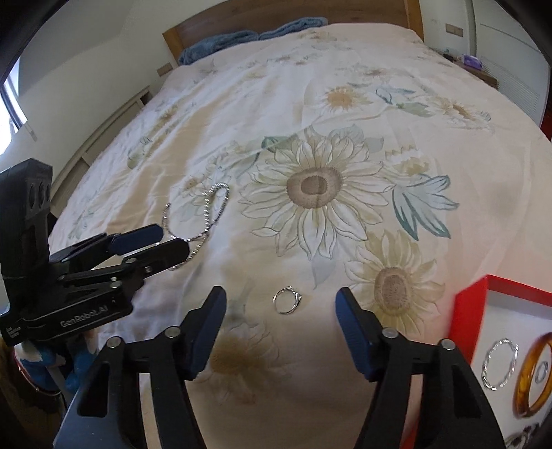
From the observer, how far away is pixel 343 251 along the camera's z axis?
5.78 inches

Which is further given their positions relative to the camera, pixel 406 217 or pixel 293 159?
pixel 293 159

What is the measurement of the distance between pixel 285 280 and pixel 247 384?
80mm

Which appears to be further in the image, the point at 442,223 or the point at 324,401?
the point at 442,223

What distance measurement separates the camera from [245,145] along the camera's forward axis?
252 mm

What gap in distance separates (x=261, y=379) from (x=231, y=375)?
22 millimetres

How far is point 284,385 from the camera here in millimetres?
114

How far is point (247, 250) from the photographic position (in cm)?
16.8

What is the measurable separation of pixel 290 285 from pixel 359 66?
52.9 cm

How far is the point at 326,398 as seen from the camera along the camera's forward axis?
102 millimetres

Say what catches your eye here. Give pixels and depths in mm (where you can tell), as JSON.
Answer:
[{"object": "small silver ring", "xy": [287, 300]}, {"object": "red jewelry box", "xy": [464, 324]}, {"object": "bed", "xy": [345, 114], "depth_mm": 240}]

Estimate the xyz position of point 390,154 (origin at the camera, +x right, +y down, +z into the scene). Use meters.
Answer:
(0.109, -0.080, 0.180)

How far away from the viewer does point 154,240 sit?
0.602 feet

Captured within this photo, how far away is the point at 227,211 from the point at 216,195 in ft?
0.109

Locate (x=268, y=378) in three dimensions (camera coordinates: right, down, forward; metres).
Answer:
(-0.008, 0.095, 0.119)

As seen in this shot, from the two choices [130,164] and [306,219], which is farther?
[130,164]

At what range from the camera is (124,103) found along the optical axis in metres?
1.175

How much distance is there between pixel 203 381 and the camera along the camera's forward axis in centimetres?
12.4
